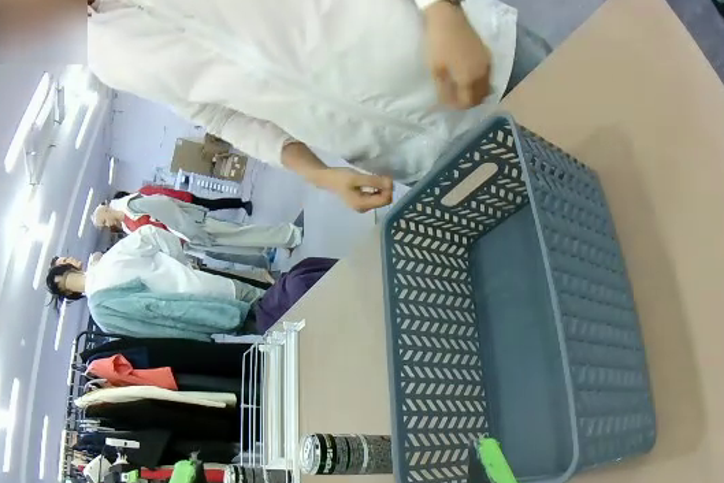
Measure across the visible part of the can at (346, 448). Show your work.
True size ≈ 5.4 cm
Endpoints: (346, 435), (346, 474)
Size in pixels = 474 - 435 = 39 px
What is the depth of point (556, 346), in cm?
45.5
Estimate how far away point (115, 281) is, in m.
2.173
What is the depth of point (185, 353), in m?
2.211
